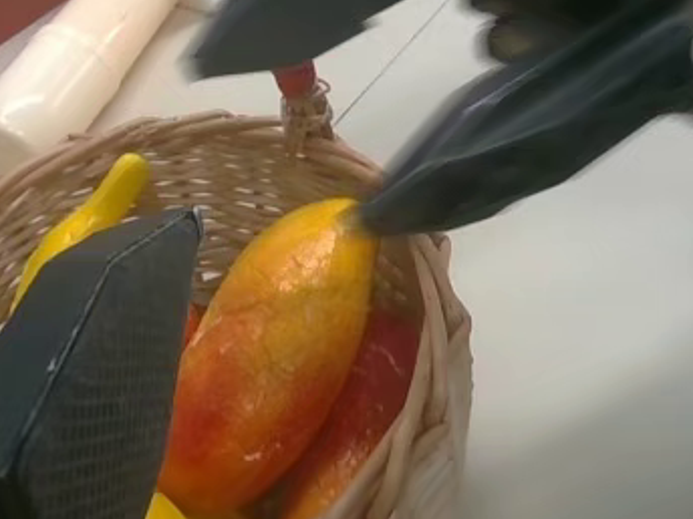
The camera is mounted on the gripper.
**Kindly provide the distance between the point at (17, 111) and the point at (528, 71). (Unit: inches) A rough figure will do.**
15 in

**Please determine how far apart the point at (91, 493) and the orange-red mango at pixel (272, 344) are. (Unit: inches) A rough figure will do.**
7 in

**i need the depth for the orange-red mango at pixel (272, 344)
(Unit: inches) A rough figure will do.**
10 in

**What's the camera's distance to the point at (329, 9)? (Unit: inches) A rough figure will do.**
7 in

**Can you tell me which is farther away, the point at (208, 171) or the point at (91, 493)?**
the point at (208, 171)

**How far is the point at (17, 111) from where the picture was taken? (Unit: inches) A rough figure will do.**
18 in

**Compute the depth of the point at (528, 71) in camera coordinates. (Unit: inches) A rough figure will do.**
6 in

